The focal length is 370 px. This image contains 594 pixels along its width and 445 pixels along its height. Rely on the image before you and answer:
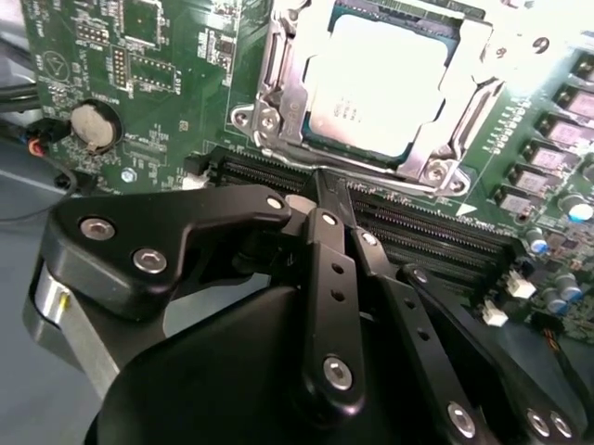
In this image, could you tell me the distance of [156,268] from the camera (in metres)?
0.073

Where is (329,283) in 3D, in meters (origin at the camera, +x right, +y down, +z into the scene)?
(0.008, 0.015, 0.088)

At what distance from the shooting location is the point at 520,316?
188 mm

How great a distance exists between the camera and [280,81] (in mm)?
138

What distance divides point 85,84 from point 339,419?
170 millimetres

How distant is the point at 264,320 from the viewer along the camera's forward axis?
0.261 ft

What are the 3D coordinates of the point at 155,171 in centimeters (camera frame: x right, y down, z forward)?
(-6.9, -2.4, 18.1)

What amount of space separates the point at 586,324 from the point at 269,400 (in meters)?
0.193

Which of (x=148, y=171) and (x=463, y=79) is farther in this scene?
(x=148, y=171)

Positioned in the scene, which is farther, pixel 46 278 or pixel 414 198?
pixel 414 198

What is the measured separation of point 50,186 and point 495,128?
21.1cm

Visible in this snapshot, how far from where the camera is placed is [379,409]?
0.232ft

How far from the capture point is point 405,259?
0.178 meters

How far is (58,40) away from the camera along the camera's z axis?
0.153 meters

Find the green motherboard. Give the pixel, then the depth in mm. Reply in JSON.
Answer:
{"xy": [131, 56], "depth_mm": 150}

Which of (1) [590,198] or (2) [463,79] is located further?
(1) [590,198]

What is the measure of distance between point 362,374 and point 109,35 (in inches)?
6.18

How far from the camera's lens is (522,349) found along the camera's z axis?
17.8 cm

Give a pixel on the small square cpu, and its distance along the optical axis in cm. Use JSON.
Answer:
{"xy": [385, 88], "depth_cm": 13.0}
